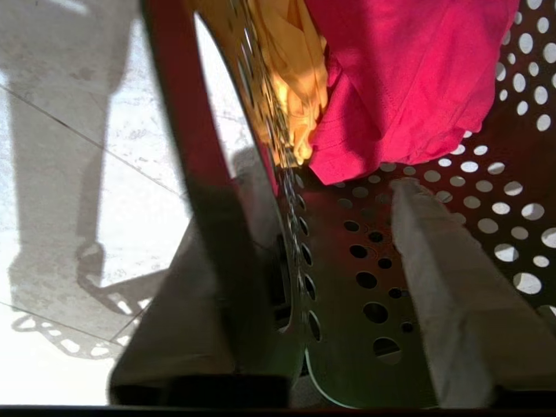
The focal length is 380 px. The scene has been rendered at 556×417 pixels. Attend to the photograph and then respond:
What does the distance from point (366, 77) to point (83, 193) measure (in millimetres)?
402

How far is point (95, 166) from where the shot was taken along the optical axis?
0.472 metres

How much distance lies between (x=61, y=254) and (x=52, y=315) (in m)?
0.144

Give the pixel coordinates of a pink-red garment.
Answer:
(412, 76)

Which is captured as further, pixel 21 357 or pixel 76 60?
pixel 21 357

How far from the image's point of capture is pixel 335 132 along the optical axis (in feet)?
0.980

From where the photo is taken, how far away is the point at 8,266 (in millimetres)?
562

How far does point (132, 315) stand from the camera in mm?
651

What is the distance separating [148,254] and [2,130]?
236mm

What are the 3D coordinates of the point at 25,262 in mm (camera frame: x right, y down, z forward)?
(-373, 79, 560)

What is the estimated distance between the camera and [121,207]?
1.676 feet

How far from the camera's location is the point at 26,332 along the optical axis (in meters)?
0.646

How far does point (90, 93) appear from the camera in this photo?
0.419 m

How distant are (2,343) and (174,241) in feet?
1.286

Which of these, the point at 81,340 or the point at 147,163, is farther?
the point at 81,340

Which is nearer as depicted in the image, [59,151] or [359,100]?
[359,100]

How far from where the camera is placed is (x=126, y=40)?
1.270 feet

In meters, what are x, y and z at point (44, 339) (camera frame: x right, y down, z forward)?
(-0.410, 0.231, 0.664)
